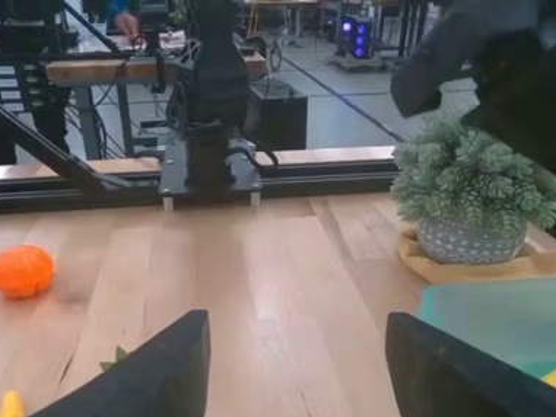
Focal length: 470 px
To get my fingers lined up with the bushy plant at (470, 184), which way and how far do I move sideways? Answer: From here, 16.2 centimetres right.
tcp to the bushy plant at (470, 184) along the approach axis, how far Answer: I'd say 28.4 centimetres.
